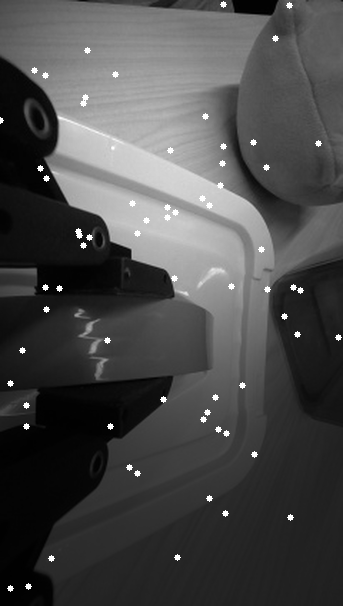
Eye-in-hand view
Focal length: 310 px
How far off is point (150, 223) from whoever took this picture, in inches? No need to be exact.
The depth is 6 in.
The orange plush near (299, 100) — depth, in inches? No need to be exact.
It's about 7 in away.
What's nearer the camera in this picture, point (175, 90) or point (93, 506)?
Should be point (93, 506).
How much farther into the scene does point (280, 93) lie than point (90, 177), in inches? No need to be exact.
Close to 2 in.
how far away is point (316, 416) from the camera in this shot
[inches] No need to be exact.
10 in, roughly.
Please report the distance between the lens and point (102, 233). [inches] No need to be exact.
The camera is 3 in from point (102, 233).
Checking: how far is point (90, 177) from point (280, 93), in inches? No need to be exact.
Straight line: 5 in.
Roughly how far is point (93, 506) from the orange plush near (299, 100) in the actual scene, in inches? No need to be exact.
Estimated: 9 in.
